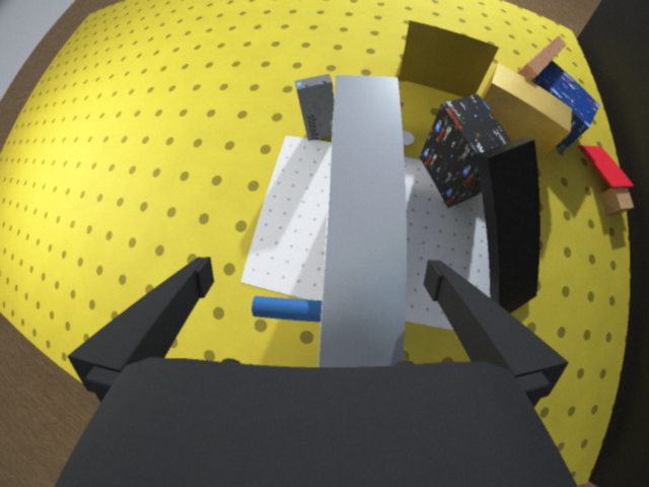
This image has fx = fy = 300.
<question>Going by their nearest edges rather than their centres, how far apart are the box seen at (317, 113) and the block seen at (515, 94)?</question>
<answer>About 7.6 inches.</answer>
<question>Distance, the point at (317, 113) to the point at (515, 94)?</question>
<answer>About 9.6 inches.</answer>
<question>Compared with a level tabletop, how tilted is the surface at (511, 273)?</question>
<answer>About 39 deg.</answer>
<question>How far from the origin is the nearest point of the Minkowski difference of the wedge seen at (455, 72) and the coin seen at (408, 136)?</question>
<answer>About 3.9 inches.</answer>
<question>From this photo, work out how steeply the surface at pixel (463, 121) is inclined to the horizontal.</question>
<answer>About 0 deg.</answer>
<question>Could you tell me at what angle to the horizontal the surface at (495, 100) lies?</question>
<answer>About 90 deg.</answer>
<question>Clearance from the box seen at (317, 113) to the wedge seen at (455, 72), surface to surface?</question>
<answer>About 5.4 inches.</answer>
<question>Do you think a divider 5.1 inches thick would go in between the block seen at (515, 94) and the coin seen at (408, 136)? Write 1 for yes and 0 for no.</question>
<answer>0</answer>
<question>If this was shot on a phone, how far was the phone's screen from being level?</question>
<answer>About 14 deg.</answer>
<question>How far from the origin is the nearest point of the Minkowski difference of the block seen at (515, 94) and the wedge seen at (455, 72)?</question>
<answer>About 0.3 inches.</answer>
